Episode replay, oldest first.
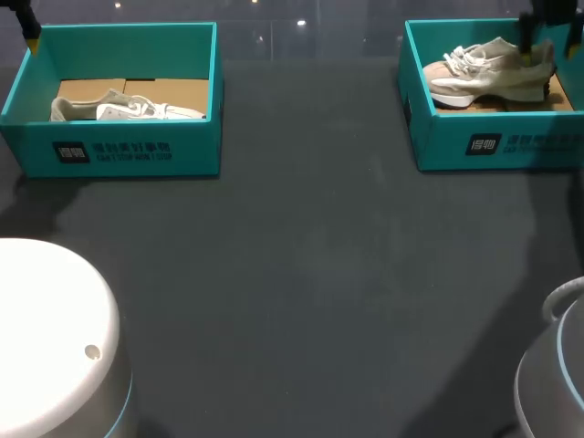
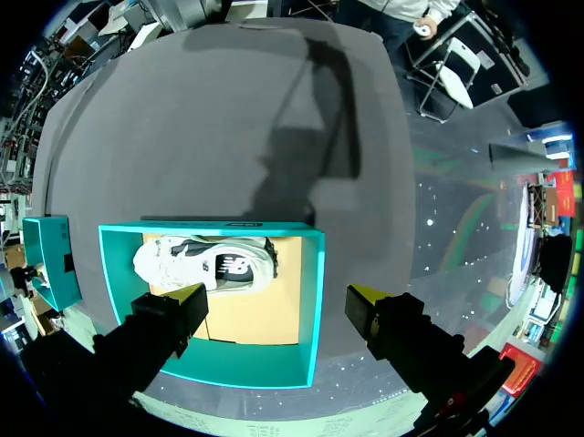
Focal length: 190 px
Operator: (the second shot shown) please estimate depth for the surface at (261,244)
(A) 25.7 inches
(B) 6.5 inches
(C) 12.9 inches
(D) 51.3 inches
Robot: C
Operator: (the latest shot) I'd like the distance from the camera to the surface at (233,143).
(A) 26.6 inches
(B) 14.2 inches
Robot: B
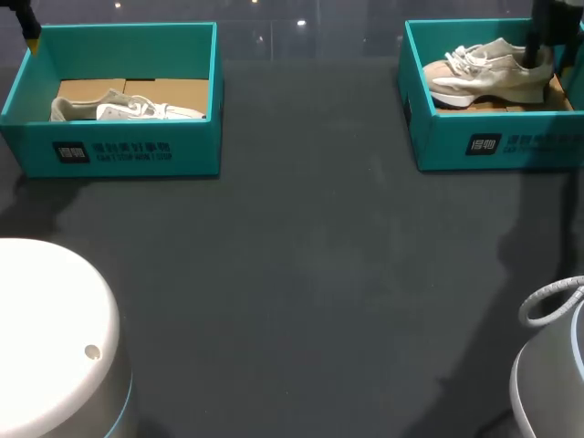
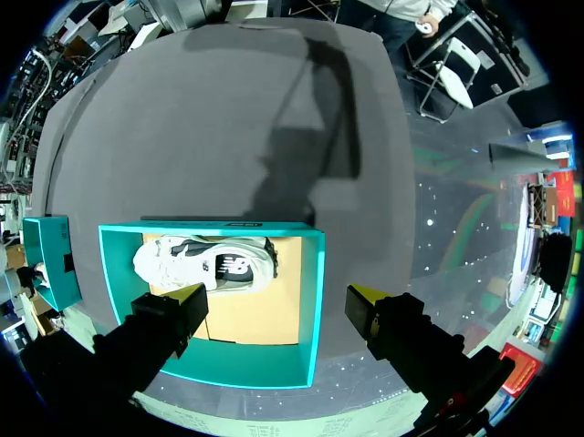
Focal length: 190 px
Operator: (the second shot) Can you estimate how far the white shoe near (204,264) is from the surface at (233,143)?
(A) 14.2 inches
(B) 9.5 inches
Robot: B
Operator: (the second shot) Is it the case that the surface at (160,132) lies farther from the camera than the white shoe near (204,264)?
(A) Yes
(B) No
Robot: A
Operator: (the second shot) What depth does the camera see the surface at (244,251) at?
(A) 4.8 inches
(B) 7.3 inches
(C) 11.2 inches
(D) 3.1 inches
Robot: C
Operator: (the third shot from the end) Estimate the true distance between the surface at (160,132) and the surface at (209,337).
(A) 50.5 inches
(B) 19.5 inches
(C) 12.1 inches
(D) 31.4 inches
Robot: B
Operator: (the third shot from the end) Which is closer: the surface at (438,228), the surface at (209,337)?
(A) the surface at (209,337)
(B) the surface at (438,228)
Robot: A
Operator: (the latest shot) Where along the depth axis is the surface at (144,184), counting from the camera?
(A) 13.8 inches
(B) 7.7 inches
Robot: A
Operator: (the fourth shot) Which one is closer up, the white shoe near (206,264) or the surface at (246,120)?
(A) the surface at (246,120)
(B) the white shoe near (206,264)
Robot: B
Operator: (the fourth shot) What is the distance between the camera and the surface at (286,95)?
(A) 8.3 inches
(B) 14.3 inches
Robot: B
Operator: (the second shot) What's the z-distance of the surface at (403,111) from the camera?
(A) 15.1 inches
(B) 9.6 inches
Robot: A
